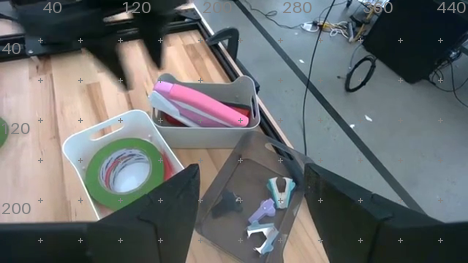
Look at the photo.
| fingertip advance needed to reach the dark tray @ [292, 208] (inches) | 9.5 |
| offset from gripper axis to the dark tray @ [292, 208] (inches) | right by 3.7, down by 8.3 |
